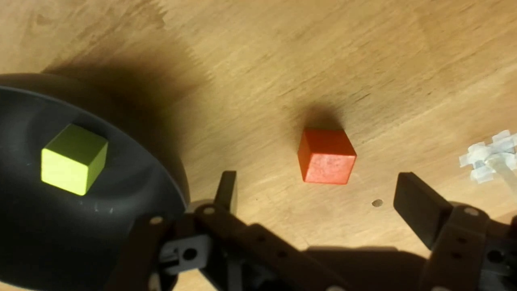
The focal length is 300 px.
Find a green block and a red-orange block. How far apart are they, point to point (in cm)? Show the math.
Green block: pixel (74, 152), depth ≈ 20.0 cm
Red-orange block: pixel (327, 156), depth ≈ 20.0 cm
Gap in the image plane ≈ 17.1 cm
Depth gap = 20.0 − 20.0 = 0.0 cm
Straight-line distance = √(gap in the image plane² + depth gap²) = √(17.1² + 0.0²) = 17.1 cm
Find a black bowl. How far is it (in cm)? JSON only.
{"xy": [65, 228], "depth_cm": 25.0}
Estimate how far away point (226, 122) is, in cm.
22.3
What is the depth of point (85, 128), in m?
0.219
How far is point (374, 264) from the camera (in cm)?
9.0
